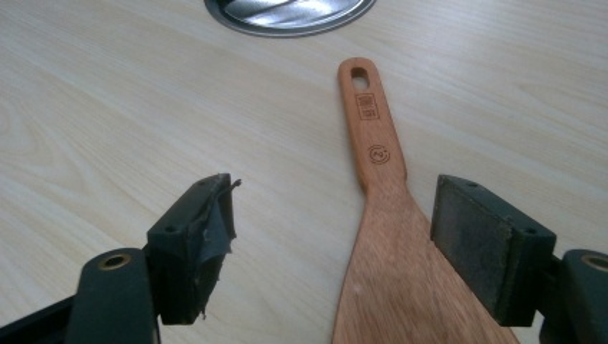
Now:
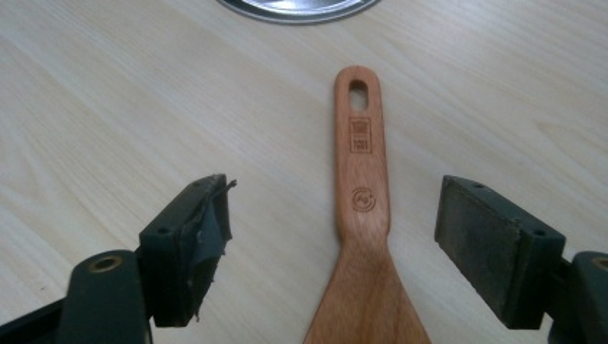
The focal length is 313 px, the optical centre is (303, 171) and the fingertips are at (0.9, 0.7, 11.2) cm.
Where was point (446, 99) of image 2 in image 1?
[436, 76]
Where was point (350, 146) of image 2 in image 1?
[360, 116]
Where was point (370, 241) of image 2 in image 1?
[391, 186]
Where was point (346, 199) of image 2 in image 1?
[363, 156]
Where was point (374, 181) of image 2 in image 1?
[386, 139]
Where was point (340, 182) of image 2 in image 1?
[356, 144]
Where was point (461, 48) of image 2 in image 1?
[441, 38]
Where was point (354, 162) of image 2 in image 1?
[365, 126]
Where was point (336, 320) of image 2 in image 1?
[372, 256]
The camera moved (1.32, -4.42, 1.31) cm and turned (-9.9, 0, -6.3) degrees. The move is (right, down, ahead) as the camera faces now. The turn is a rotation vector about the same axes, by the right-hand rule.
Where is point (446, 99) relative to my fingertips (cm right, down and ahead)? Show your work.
Match in image 1: (436, 76)
Lens distortion: small
Without the rotation = (436, 76) rotated by (9.9, 0, 6.3) degrees = (458, 30)
Shift in y = 30 - 99 = -69 px
Pixels from centre = 30 - 171 = -141 px
Depth = (focal length × move down - pixels from centre × move ahead) / shift = (313 × (-4.42) - (-141) × 1.31) / (-69) = (-1383.46 - (-184.71)) / (-69) = -1198.75 / (-69) = 17.4 cm
Right of the camera = (x - centre x) × depth / focal length = (446 - 303) × 17.4 / 313 = 7.9 cm
Down from the camera = (y - centre y) × depth / focal length = (99 - 171) × 17.4 / 313 = -4.0 cm
Offset = (right, down, depth) - fingertips = (7.9, -4.0, 17.4) - (0.9, 0.7, 11.2) = (7.0, -4.7, 6.2) cm
Between the fingers? no
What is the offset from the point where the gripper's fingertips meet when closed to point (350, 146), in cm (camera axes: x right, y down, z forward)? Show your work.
Match in image 1: (360, 116)
Lens distortion: small
Without the rotation = (360, 116) rotated by (9.9, 0, 6.3) degrees = (372, 65)
Shift in y = 65 - 146 = -81 px
Pixels from centre = 65 - 171 = -106 px
Depth = (focal length × move down - pixels from centre × move ahead) / shift = (313 × (-4.42) - (-106) × 1.31) / (-81) = (-1383.46 - (-138.86)) / (-81) = -1244.6 / (-81) = 15.4 cm
Right of the camera = (x - centre x) × depth / focal length = (350 - 303) × 15.4 / 313 = 2.3 cm
Down from the camera = (y - centre y) × depth / focal length = (146 - 171) × 15.4 / 313 = -1.2 cm
Offset = (right, down, depth) - fingertips = (2.3, -1.2, 15.4) - (0.9, 0.7, 11.2) = (1.4, -1.9, 4.2) cm
Between the fingers? no
